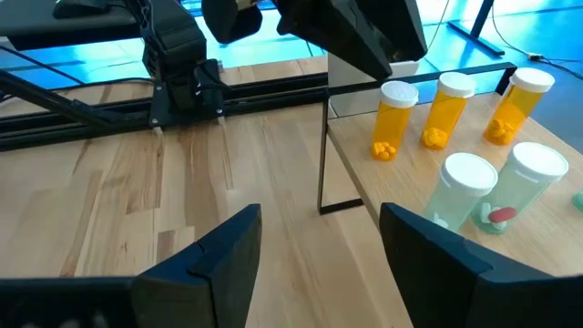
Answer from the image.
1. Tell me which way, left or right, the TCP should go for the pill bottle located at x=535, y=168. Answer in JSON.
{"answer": "right"}
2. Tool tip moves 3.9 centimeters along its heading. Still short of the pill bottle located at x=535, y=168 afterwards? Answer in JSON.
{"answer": true}
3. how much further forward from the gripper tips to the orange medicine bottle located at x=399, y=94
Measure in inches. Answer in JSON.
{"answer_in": 4.7}
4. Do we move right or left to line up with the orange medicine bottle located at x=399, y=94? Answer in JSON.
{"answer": "right"}
